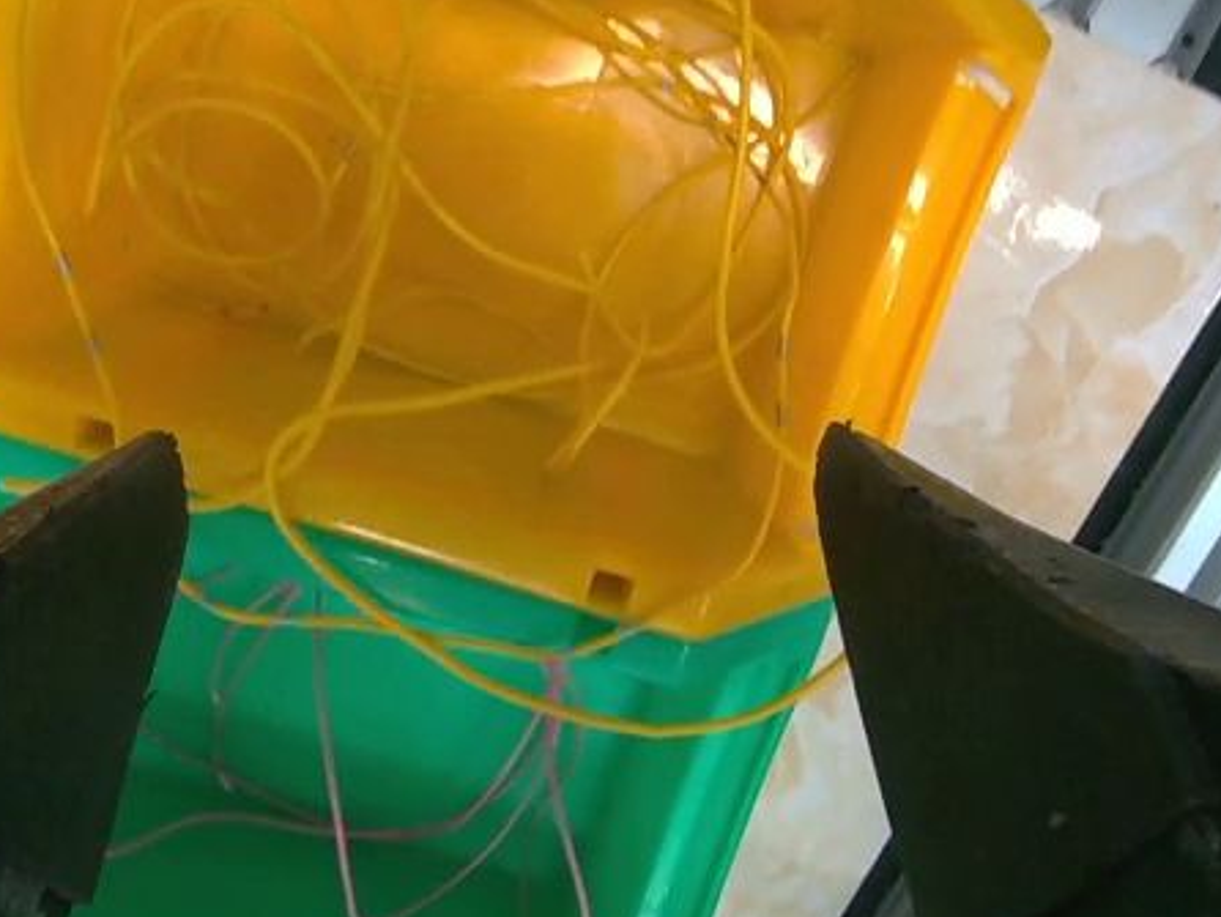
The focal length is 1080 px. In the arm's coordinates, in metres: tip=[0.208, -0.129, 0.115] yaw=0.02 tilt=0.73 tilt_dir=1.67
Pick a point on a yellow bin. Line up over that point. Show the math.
Yellow bin: pixel (546, 151)
Spot straight below the gripper: (538, 332)
Gap right in the image ≈ 0.002 m
Gap up in the image ≈ 0.041 m
Image right, in the arm's axes = (cos(yaw), sin(yaw)) = (cos(0.02), sin(0.02)) = (1.000, 0.020)
Image up, in the arm's axes = (-sin(yaw), cos(yaw)) = (-0.020, 1.000)
Move = gap right × image right + gap up × image up = 0.002 × (1.000, 0.020) + 0.041 × (-0.020, 1.000) = (0.001, 0.041) m
New position = tip + move = (0.208, -0.129) + (0.001, 0.041) = (0.209, -0.088) m
Length of the move = √(0.001² + 0.041²) = 0.041 m
Lined up before moving (within 0.02 m)? 0.041 ≥ 0.02, so no
